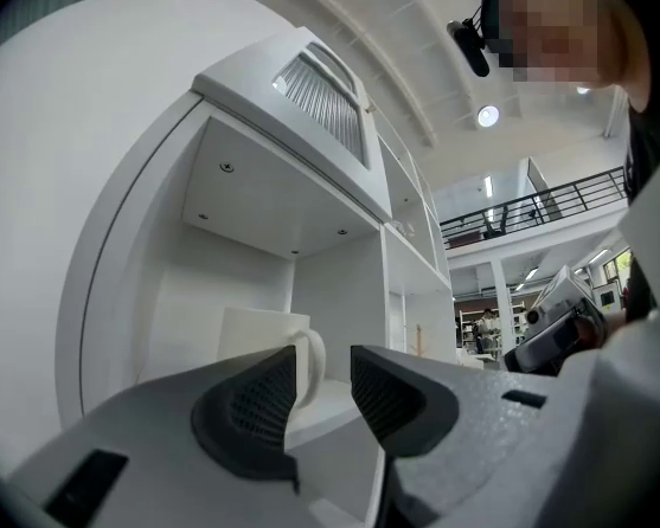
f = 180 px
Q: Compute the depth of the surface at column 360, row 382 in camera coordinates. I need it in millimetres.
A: ~84 mm
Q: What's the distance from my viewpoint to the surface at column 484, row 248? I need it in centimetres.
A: ~317.4 cm
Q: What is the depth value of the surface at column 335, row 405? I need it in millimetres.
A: ~156 mm
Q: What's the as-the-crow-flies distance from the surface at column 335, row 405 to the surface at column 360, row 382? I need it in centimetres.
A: ~11.0 cm
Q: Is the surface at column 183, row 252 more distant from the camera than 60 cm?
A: no
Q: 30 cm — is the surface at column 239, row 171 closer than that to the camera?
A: yes
